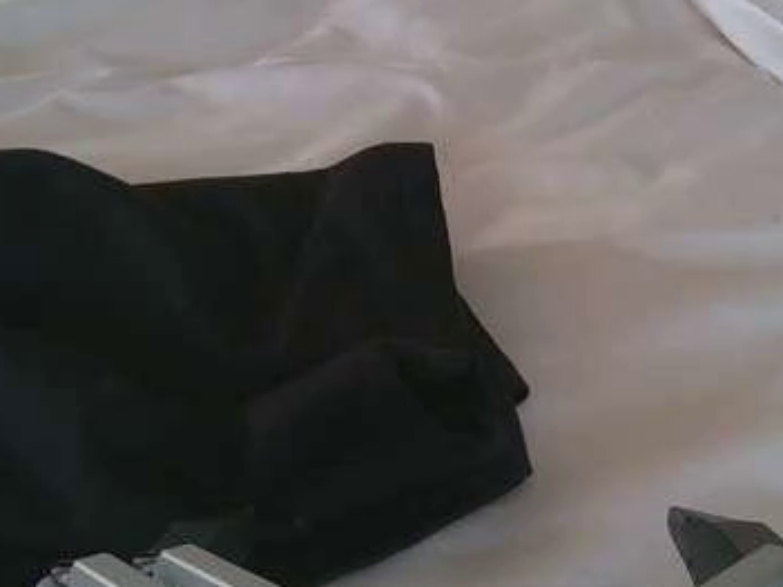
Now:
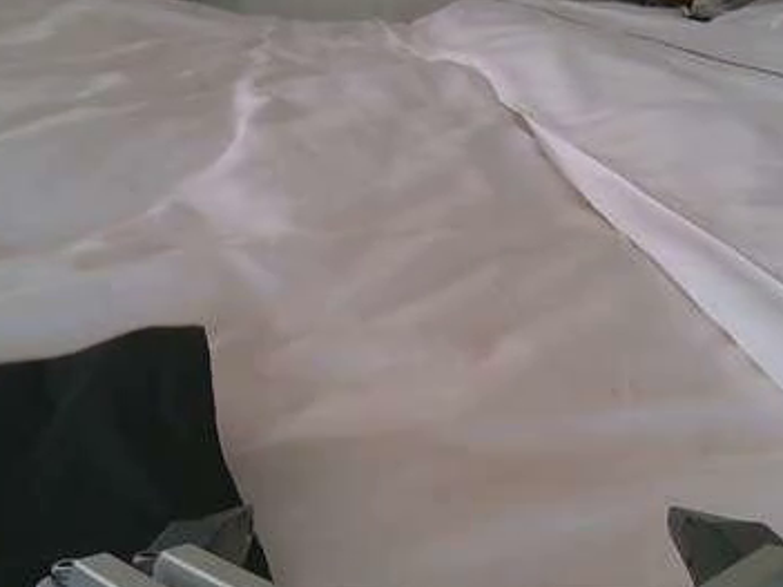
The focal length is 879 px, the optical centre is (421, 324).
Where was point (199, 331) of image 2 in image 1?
[429, 147]
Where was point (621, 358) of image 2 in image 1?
[774, 186]
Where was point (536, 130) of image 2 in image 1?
out of view
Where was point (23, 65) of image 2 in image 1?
out of view
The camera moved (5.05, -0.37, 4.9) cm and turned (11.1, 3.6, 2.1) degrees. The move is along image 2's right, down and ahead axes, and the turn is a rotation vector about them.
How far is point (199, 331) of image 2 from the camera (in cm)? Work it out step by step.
In image 1: (429, 147)
Lens distortion: small
Without the rotation = (429, 147) rotated by (-11.1, -3.6, -2.1) degrees = (371, 320)
Disparity in x = 371 - 199 = 172 px
Pixels from centre = 371 - 421 = -50 px
Depth = (focal length * move right - pixels from centre * move ahead) / disparity = (879 * 5.05 - (-50) * 4.9) / 172 = (4438.95 - (-245)) / 172 = 4683.95 / 172 = 27.2 cm
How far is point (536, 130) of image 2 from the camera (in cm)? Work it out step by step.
In image 1: out of view, so can't triangulate
Depth ~ 67.7 cm
